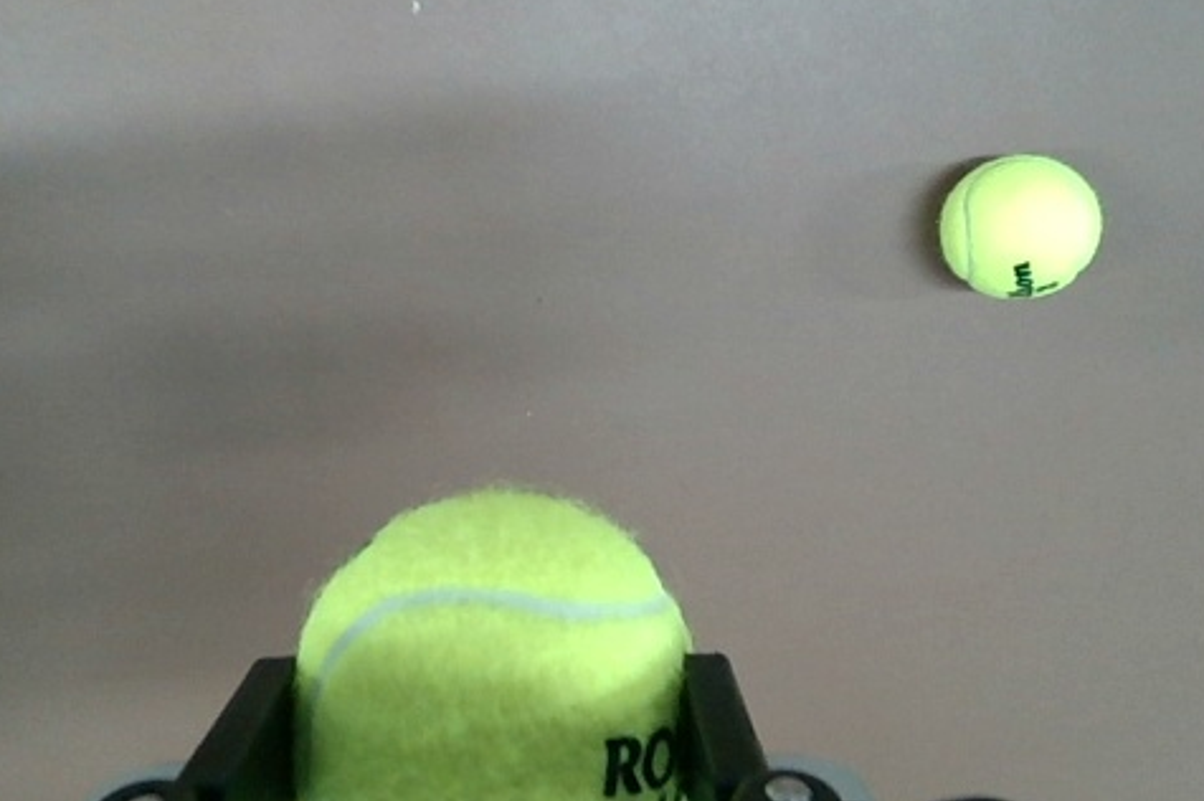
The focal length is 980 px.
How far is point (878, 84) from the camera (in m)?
0.471
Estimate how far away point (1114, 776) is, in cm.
57.6
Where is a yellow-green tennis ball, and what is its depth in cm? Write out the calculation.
Position in the image: (490, 662)
Opposite edges: (297, 716), (675, 716)
Size in pixels = 675 - 297 = 378 px
Physical size ~ 5.4 cm
Distance = focal length * physical size / size in pixels = 980 * 5.4 / 378 = 14.0 cm
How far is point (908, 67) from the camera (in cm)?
46.9
